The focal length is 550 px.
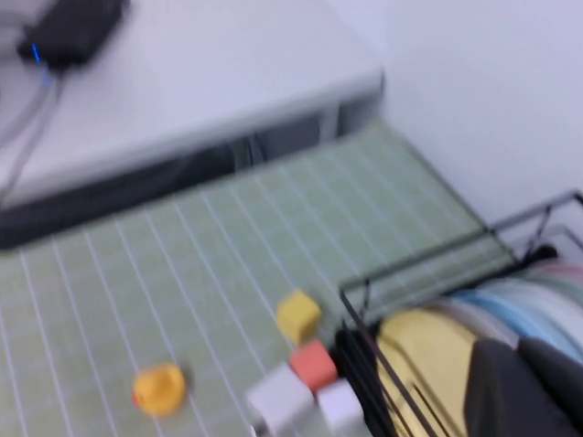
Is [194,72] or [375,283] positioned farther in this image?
[194,72]

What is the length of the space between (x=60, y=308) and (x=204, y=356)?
171mm

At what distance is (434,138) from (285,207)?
0.758ft

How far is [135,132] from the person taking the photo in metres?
0.771

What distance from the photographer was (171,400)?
0.531m

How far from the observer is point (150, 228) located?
66.8cm

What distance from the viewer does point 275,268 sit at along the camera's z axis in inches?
24.84

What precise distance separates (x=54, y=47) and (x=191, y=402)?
24.12 inches

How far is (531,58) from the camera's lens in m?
0.556

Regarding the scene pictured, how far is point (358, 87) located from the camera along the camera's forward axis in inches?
34.00

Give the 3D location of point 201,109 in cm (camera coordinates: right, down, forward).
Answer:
(-13.0, -15.9, 80.2)

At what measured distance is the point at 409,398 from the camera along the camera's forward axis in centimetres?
45.2

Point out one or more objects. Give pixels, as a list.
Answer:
- rack (411,264)

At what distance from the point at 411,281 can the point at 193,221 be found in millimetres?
269

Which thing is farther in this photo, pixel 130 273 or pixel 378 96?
pixel 378 96

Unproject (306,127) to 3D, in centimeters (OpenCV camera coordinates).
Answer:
(2.6, -15.9, 96.2)

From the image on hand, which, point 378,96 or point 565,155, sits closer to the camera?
point 565,155

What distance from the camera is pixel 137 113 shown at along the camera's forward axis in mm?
792
